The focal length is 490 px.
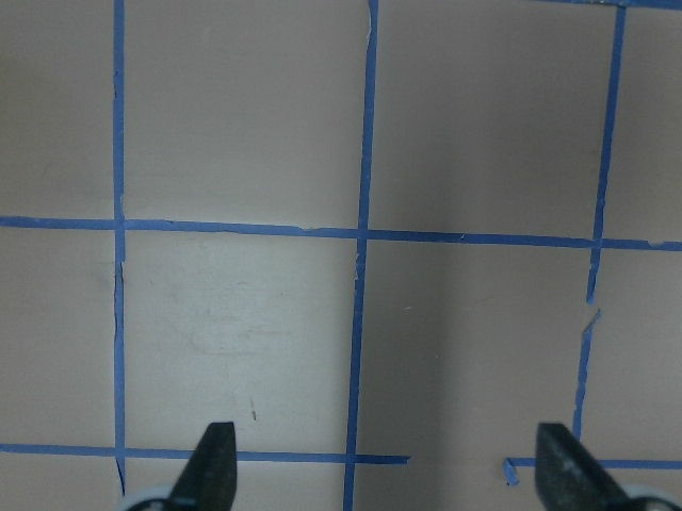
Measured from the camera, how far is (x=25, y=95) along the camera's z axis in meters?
0.472

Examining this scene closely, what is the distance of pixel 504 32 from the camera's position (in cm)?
48.0

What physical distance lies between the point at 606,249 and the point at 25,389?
0.614 meters

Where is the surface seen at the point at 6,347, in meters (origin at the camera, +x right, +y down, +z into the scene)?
(-0.341, 0.091, 0.499)

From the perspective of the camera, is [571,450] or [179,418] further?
[179,418]

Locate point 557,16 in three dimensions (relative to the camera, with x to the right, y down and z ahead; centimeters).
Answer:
(20.8, -23.5, 48.0)

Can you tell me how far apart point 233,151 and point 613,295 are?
16.33 inches

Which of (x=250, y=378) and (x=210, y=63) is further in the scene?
(x=250, y=378)

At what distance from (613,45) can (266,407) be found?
0.504 meters

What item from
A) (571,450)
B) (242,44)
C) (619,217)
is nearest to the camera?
(571,450)

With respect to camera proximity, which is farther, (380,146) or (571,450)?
(380,146)

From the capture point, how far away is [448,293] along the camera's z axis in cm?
50.8

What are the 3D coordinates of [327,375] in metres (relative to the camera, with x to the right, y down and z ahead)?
(-0.017, 0.122, 0.513)

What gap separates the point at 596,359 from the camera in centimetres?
52.1

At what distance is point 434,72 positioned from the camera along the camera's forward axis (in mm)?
483

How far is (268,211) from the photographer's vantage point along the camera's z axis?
492 millimetres

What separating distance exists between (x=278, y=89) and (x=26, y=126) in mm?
246

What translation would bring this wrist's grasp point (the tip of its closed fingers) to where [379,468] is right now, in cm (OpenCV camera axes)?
(2.6, 16.8, 36.7)

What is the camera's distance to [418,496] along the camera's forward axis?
1.746 feet

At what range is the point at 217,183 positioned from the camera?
1.600 feet

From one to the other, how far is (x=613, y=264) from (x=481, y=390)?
0.619 ft

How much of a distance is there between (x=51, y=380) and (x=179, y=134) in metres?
0.283

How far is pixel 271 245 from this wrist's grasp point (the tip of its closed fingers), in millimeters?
354

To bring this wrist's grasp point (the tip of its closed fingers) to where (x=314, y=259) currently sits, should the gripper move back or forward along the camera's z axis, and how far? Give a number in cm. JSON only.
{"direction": "forward", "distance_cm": 33.9}

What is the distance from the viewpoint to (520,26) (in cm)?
48.0

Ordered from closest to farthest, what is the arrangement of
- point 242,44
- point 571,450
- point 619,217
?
point 571,450, point 242,44, point 619,217

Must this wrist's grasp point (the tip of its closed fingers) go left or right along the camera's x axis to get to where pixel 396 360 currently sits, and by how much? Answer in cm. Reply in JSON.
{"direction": "right", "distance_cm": 4.3}
